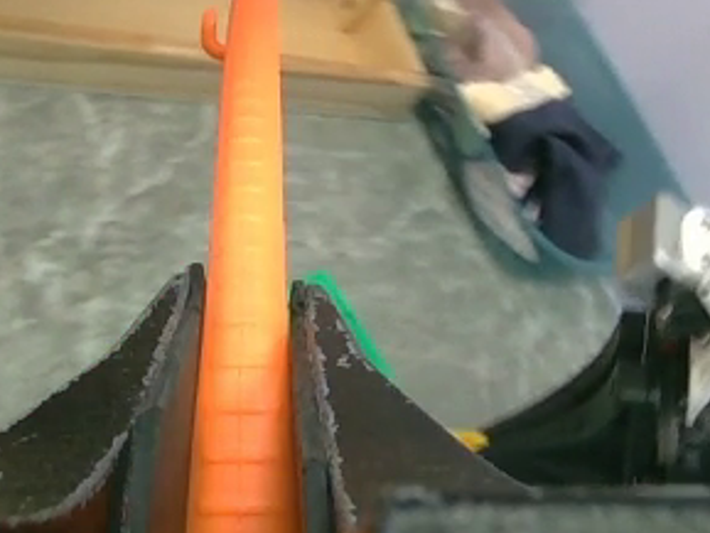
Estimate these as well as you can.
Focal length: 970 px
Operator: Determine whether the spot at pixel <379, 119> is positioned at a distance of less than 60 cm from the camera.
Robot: no
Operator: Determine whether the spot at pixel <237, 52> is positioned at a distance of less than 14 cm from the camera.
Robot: no
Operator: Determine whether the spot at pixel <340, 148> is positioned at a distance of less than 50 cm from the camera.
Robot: no
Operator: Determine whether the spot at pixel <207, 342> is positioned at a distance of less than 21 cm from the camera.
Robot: yes
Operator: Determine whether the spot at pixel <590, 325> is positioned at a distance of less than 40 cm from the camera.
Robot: no
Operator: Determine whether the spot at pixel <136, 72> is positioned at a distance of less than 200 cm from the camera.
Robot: yes
